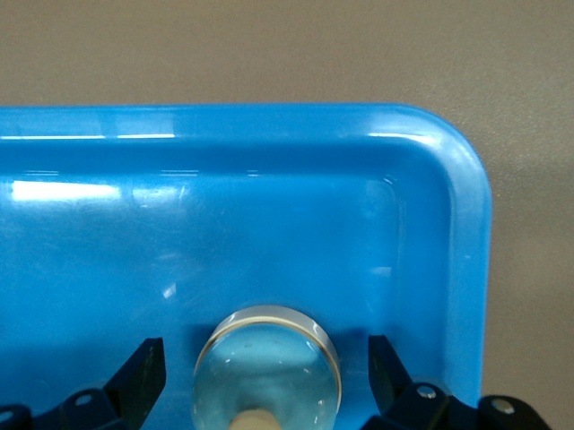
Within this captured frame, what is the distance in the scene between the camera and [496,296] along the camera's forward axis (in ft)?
0.50

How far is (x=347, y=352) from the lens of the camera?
15.7cm

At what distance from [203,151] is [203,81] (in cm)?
4.3

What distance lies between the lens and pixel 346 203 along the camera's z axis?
0.15m

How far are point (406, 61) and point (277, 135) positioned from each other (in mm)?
72

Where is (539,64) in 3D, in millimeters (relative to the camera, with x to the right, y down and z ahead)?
(105, -64, 144)

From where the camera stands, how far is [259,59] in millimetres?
152

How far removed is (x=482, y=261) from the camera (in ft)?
0.40

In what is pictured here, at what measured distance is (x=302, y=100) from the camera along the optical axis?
15.2cm

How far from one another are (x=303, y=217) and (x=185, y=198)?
0.05 m

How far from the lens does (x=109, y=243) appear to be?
0.16m

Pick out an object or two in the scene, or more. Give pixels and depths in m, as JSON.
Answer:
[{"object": "bell", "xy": [267, 365], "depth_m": 0.129}]

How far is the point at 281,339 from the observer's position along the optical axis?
136mm

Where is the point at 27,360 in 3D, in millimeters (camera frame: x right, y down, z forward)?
(-129, 71, 169)

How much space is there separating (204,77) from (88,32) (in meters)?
0.06

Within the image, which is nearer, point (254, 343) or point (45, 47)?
point (254, 343)

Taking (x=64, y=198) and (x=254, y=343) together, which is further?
(x=64, y=198)
